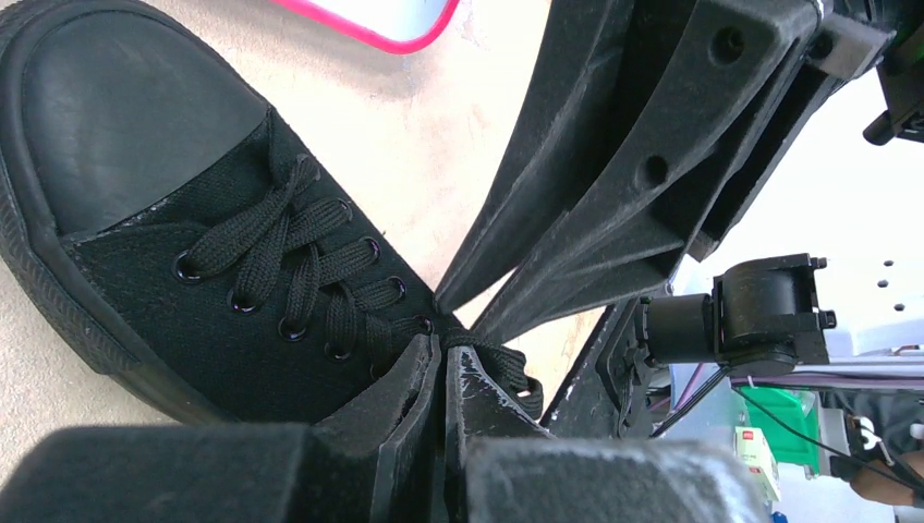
What's the left-right separation from the fingertips to the shoe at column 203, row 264? No need to be exact. -> Left 6 centimeters
